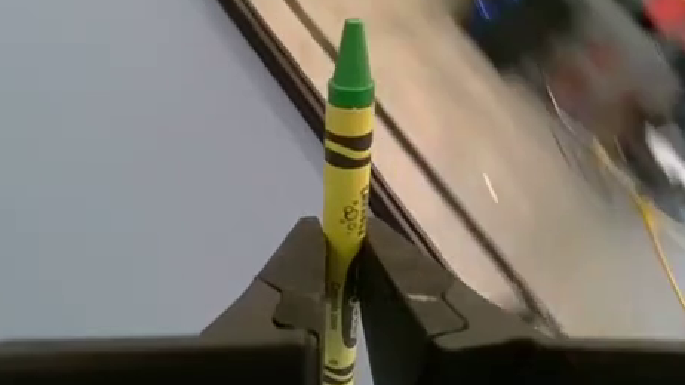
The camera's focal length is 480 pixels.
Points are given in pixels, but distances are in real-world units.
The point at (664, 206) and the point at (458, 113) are 1.45 m apart.
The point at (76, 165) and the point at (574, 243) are 2.22 m apart.
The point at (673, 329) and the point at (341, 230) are 2.62 m apart.
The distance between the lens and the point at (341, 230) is 0.09 m.
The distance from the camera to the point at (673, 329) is 2.23 m.
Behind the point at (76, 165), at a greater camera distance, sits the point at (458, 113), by 1.96 m.
